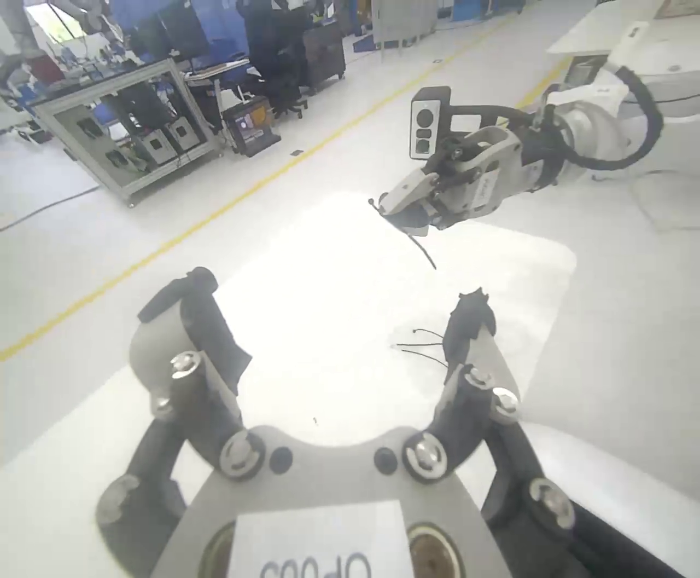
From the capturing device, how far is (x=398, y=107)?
9.329 feet

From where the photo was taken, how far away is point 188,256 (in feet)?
6.177

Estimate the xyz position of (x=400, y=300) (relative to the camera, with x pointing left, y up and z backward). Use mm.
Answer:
(-121, -25, -461)

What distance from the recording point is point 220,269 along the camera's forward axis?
5.605ft

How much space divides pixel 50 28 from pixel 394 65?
4063 millimetres

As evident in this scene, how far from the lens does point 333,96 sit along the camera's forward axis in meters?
3.527

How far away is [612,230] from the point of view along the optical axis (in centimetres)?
121.9

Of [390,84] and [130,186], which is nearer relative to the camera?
[130,186]

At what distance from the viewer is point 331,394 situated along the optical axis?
0.381 meters

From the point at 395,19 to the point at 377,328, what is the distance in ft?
19.949

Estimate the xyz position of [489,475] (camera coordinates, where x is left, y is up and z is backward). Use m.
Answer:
(-0.181, -0.223, -0.289)

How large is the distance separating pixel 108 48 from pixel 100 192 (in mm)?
1460

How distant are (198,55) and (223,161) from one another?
0.913m

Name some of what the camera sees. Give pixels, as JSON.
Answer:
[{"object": "black zip tie", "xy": [415, 242]}]

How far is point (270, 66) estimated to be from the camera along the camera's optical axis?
3171 millimetres

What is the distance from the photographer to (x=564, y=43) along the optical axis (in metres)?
1.260

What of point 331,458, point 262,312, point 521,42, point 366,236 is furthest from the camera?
point 521,42

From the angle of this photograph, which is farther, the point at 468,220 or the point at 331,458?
the point at 468,220
